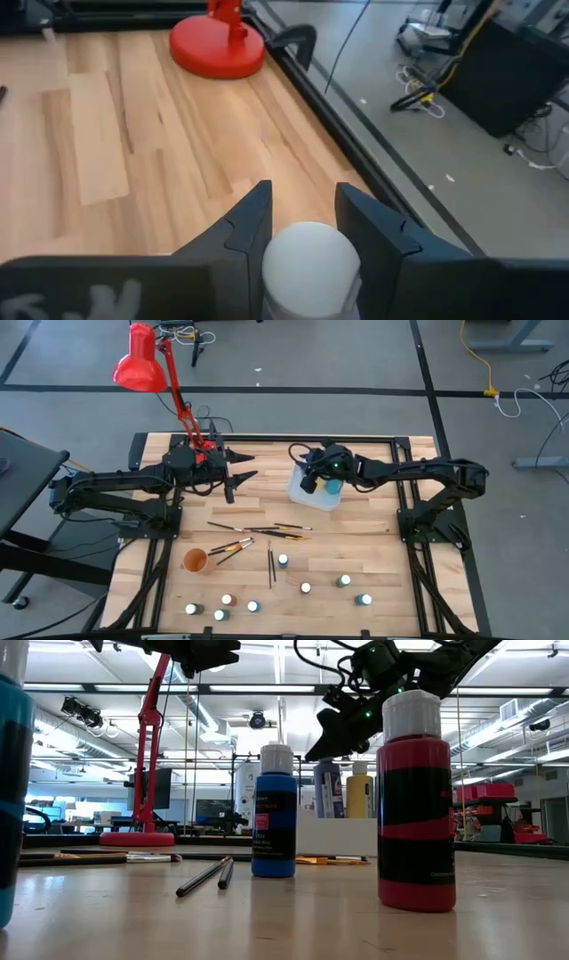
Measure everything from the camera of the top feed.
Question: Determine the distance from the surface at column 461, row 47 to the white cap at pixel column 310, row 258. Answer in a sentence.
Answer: Going straight from the surface at column 461, row 47 to the white cap at pixel column 310, row 258 covers 2568 millimetres.

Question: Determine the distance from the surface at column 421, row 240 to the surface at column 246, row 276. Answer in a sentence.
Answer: Going straight from the surface at column 421, row 240 to the surface at column 246, row 276 covers 39 millimetres.

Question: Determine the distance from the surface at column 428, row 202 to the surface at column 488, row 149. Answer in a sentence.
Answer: Going straight from the surface at column 428, row 202 to the surface at column 488, row 149 covers 752 millimetres.

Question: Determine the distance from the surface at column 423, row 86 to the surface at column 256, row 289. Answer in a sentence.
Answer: Going straight from the surface at column 423, row 86 to the surface at column 256, row 289 covers 2204 millimetres.

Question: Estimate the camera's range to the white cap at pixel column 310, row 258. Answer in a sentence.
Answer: From the lens, the white cap at pixel column 310, row 258 is about 76 millimetres away.

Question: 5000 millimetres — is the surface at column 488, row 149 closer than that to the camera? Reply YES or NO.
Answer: YES.

